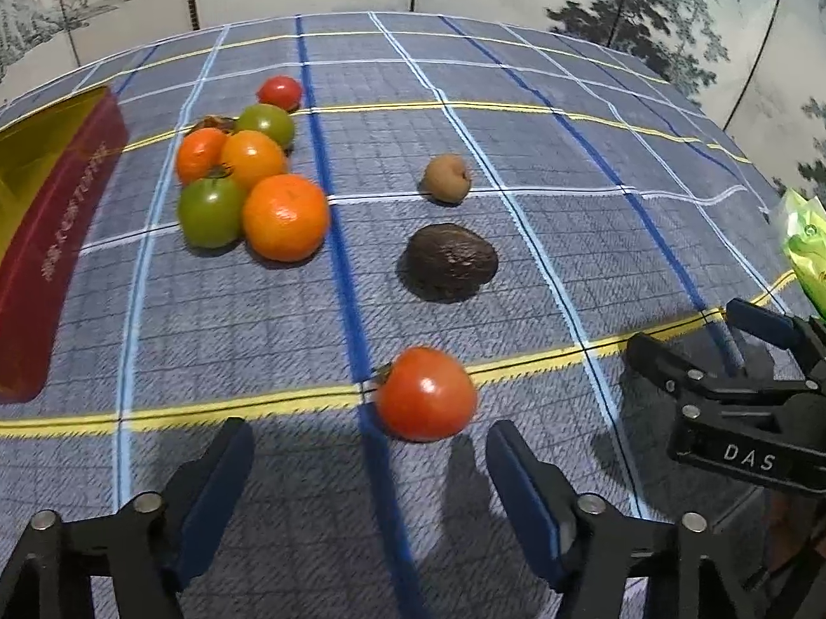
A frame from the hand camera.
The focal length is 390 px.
[request] Width of the dark brown fruit at pixel column 449, row 258 please.
(A) 2.1 centimetres (B) 3.8 centimetres (C) 12.7 centimetres (D) 7.0 centimetres
[reply] B
[request] Which is further into the scene, the small red tomato at pixel column 424, row 399 or the dark brown fruit at pixel column 449, row 258?
(A) the dark brown fruit (B) the small red tomato
[reply] A
[request] Grasp planning: width of the small red tomato at pixel column 424, row 399?
(A) 3.2 centimetres (B) 4.7 centimetres
[reply] A
